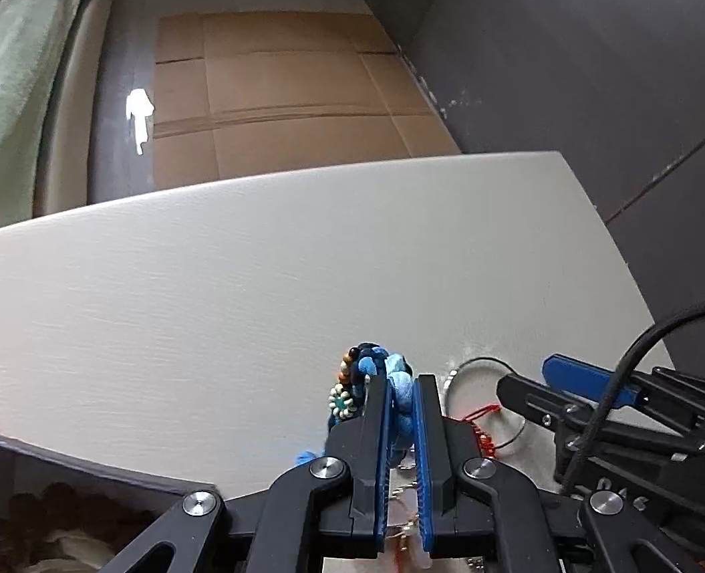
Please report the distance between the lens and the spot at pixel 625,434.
121 mm
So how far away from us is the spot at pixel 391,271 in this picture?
220 mm
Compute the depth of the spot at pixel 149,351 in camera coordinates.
169 mm
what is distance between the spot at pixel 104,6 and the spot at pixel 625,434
1108 mm
